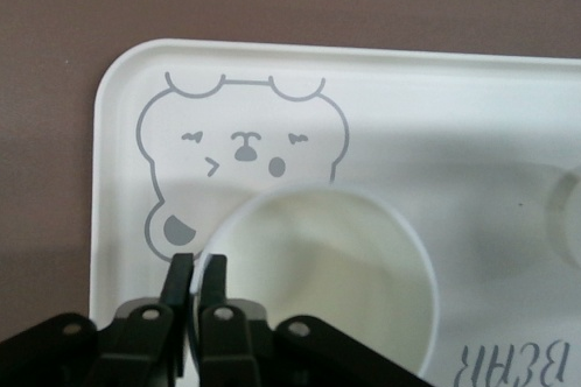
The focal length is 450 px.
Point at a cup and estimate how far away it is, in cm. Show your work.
Pixel: (324, 252)
Edges: (220, 227), (436, 298)
Span in the image = sqrt((436 - 220)^2 + (298 - 227)^2) = 227 px
Physical span: about 9.4 cm
Distance from the camera = focal length * physical span / span in the image = 450 * 9.4 / 227 = 18.6 cm
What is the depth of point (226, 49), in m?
0.22
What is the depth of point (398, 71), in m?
0.23
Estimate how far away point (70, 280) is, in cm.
20.9
